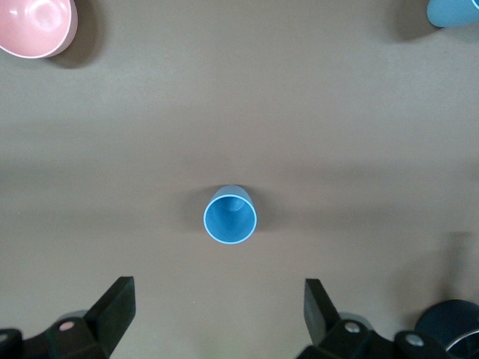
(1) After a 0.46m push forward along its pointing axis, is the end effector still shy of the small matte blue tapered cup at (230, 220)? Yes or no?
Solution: no
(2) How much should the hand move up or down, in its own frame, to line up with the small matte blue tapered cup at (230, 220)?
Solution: down: 0.047m
